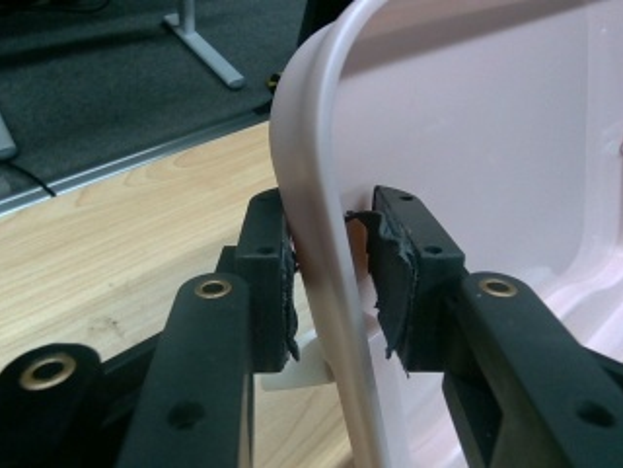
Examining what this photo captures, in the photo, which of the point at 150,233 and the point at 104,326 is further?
the point at 150,233

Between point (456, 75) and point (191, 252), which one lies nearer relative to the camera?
point (456, 75)

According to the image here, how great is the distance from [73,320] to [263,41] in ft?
5.73

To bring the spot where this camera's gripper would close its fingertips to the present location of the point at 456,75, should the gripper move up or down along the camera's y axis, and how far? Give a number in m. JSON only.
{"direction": "up", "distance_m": 0.045}

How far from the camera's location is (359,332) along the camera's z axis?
9.4 centimetres

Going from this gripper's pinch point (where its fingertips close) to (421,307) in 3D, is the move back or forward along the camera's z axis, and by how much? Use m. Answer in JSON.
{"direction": "back", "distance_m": 0.030}

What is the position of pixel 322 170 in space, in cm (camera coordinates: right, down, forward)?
(0.2, -1.2, 8.3)

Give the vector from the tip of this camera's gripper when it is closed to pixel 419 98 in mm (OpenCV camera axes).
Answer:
(29, -35, 15)

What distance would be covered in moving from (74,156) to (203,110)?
0.44m

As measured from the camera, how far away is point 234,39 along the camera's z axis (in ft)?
5.77

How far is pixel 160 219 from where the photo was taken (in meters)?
0.35

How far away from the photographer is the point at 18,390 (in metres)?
0.06

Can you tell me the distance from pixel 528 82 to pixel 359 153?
9.2 cm

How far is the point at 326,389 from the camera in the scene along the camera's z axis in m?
0.28

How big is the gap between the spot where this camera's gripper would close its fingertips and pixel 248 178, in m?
0.29

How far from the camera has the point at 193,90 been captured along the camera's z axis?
59.41 inches

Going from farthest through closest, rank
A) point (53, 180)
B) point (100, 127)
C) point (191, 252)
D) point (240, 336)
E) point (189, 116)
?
point (189, 116) → point (100, 127) → point (53, 180) → point (191, 252) → point (240, 336)

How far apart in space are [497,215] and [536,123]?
0.04 m

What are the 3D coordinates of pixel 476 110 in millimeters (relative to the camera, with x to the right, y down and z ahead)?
(55, -42, 143)

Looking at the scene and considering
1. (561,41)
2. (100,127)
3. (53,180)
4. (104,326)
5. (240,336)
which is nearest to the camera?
(240,336)

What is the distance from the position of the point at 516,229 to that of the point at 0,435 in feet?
0.59

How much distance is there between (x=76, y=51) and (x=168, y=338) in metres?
1.82

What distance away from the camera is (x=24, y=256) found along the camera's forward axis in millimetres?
303

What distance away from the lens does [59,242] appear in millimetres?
316

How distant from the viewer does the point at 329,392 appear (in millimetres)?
283

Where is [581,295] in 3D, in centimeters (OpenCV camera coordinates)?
(14.6, 3.3, 23.1)

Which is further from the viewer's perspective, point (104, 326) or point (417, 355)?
point (104, 326)
